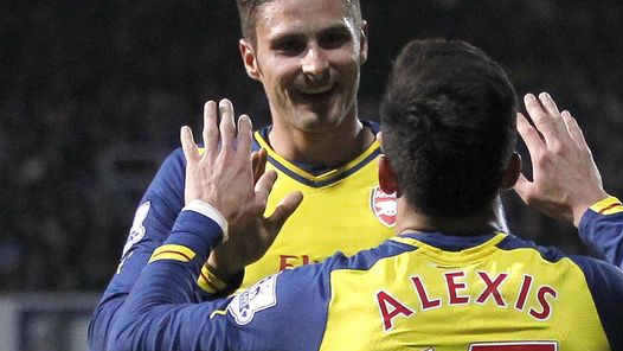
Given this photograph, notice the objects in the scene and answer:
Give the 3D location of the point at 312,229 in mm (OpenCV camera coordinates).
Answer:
(1, 133, 7233)

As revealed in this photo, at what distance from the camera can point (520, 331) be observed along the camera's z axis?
506 centimetres

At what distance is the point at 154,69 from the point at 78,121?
177cm

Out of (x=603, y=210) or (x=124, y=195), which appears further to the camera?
(x=124, y=195)

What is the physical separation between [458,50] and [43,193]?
26.4 meters

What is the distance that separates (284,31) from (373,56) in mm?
26080

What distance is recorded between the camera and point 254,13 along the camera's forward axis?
291 inches

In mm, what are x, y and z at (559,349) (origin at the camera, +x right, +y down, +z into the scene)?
(431, 301, 5082)

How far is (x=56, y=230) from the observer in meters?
30.3

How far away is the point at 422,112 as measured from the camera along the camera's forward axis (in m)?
5.09

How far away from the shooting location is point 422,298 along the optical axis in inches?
199

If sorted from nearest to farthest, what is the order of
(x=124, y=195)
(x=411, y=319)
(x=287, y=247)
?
1. (x=411, y=319)
2. (x=287, y=247)
3. (x=124, y=195)

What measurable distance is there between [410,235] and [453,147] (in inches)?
9.8

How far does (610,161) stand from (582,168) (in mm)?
24935

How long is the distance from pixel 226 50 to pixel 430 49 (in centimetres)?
2982

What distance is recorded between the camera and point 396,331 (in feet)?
16.5

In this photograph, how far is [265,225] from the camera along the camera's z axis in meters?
5.81

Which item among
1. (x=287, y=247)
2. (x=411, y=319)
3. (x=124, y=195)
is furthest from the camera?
(x=124, y=195)

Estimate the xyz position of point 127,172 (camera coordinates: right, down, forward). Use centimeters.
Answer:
(-198, -3, 3155)

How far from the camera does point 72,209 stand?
30878mm

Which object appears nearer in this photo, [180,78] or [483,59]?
[483,59]

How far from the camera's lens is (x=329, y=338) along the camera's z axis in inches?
199
